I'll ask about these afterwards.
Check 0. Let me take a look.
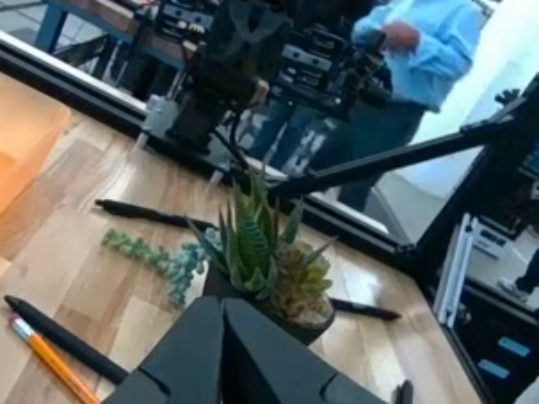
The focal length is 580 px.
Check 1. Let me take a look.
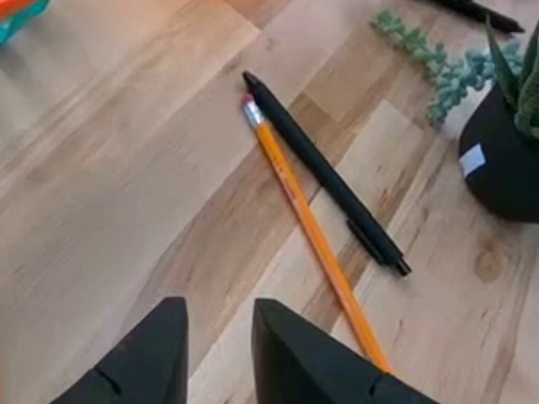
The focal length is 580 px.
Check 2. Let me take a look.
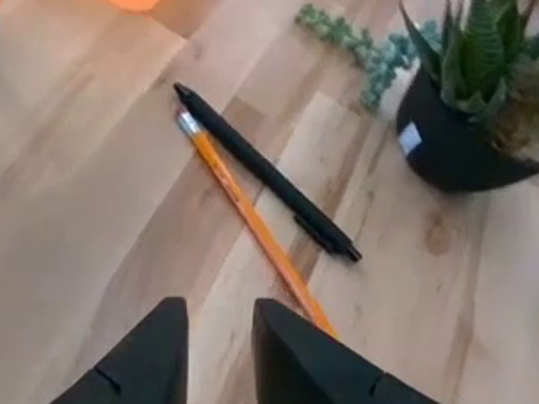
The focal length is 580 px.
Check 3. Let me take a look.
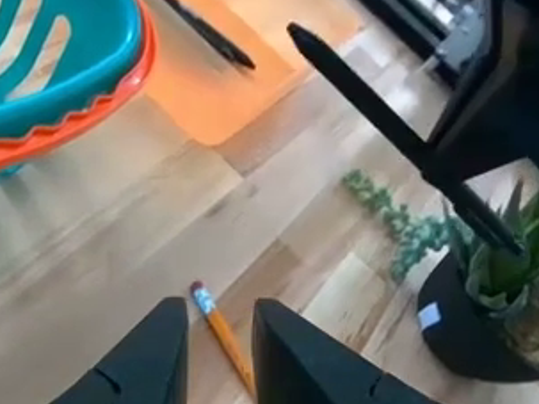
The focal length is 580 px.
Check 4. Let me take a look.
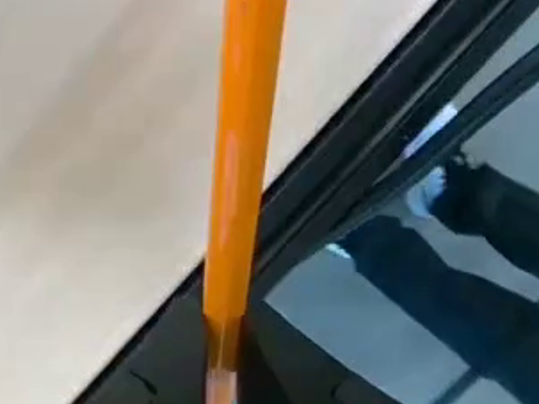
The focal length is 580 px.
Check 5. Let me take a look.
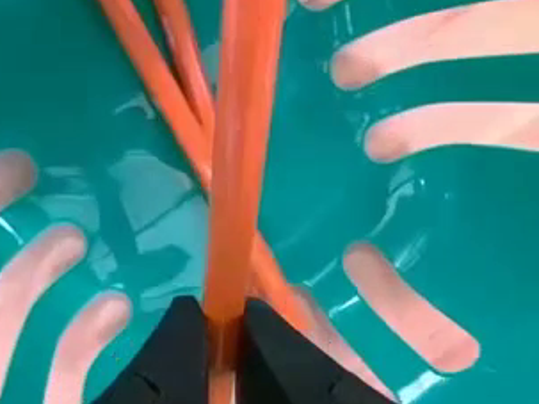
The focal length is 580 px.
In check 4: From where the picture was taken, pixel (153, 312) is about 15.1 centimeters away.
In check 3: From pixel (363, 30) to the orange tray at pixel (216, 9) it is 21.2 centimeters.
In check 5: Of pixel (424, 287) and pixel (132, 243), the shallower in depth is pixel (132, 243).
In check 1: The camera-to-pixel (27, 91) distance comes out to 27.6 centimeters.
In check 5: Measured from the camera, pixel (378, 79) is 18.3 centimeters away.
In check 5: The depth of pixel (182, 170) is 17.1 centimeters.
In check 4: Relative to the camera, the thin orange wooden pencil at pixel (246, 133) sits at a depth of 8.1 centimeters.
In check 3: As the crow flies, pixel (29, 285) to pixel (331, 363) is 23.8 centimeters.
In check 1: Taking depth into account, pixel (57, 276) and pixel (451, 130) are 29.6 centimeters apart.
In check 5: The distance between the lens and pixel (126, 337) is 17.5 centimeters.
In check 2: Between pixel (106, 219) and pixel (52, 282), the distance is 4.4 centimeters.
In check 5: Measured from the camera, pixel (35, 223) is 16.1 centimeters away.
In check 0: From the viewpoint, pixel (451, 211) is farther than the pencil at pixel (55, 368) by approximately 49.1 centimeters.
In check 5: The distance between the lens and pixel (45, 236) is 16.2 centimeters.
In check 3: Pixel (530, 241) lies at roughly 36.4 centimeters from the camera.
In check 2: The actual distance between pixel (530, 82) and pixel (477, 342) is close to 14.6 centimeters.
